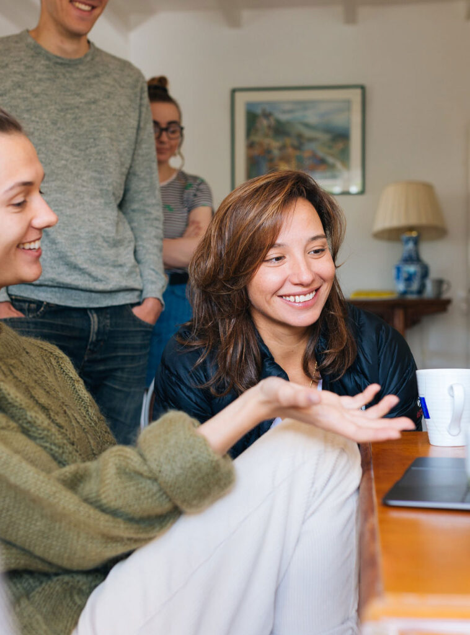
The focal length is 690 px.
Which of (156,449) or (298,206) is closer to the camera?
(156,449)

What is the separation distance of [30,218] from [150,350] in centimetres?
122

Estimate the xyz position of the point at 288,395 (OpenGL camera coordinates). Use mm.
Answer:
(65, -95, -832)

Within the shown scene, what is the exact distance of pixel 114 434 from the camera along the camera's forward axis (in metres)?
1.82

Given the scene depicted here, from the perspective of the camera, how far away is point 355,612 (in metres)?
0.96

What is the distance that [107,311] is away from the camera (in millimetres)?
1766

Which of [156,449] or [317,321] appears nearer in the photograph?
[156,449]

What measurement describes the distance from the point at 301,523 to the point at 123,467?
0.84 ft

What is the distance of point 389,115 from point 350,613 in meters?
4.07

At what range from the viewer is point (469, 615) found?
1.57ft

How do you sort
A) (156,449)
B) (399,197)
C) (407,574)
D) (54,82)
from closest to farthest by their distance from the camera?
(407,574) < (156,449) < (54,82) < (399,197)

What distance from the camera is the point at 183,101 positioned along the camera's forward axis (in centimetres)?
464

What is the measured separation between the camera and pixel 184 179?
2543mm

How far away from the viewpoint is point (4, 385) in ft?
2.93

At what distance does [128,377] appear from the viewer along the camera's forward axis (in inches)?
72.1

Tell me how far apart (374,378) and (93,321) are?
72cm

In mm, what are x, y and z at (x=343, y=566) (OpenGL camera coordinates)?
(146, -337, -927)

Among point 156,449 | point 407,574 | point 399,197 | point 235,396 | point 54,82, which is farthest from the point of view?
point 399,197

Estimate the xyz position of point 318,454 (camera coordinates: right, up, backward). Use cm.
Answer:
(11, -18, -90)

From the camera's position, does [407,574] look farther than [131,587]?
No

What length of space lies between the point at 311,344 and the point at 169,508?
76 centimetres

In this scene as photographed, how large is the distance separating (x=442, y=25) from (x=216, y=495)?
173 inches

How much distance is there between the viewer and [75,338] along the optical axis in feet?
5.62
